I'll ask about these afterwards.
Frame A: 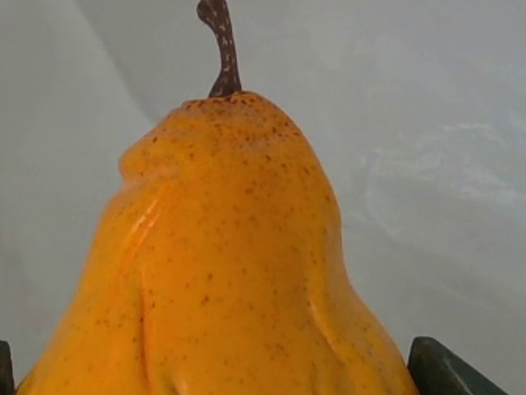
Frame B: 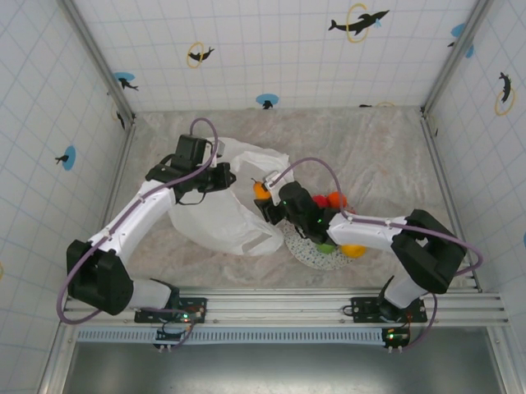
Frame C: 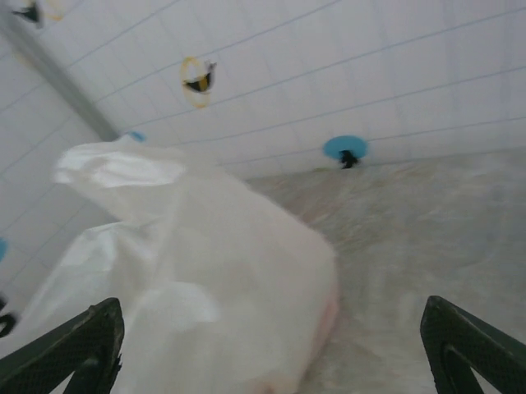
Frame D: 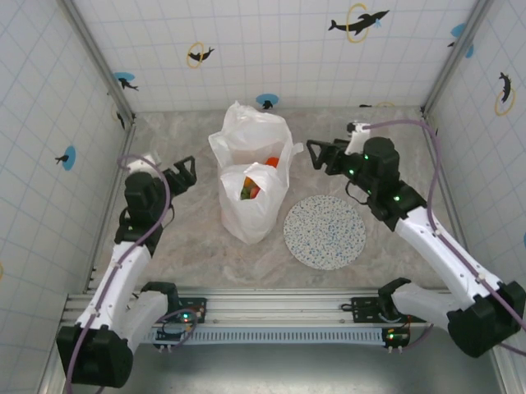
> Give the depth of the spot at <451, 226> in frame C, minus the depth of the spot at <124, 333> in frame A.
35.5 cm
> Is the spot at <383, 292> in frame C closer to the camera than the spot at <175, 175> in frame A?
no
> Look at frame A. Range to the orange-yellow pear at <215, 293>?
7.6 cm
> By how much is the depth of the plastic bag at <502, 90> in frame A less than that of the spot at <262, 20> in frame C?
18.4 cm
